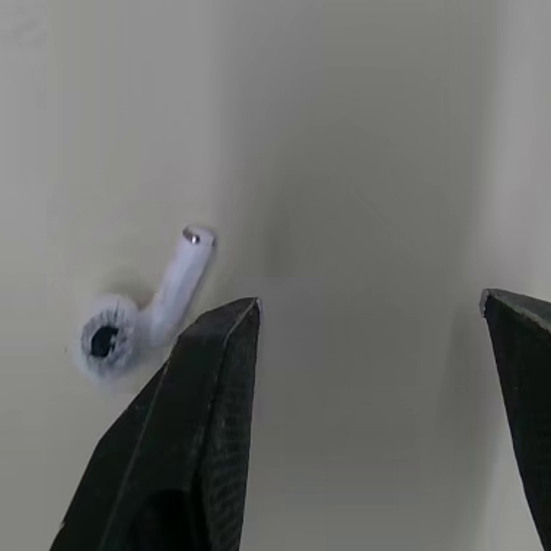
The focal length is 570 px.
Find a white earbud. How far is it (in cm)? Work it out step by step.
Location: (117, 330)
Opposite edges: (77, 367), (209, 259)
Size in the image = √((209 − 77)² + (367 − 259)²) = 171 px
True size ≈ 3.2 cm
Depth = focal length × true size / size in the image = 570 × 3.2 / 171 = 10.7 cm
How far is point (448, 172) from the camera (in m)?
0.111
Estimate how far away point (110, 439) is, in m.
0.067
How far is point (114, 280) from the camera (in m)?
0.106
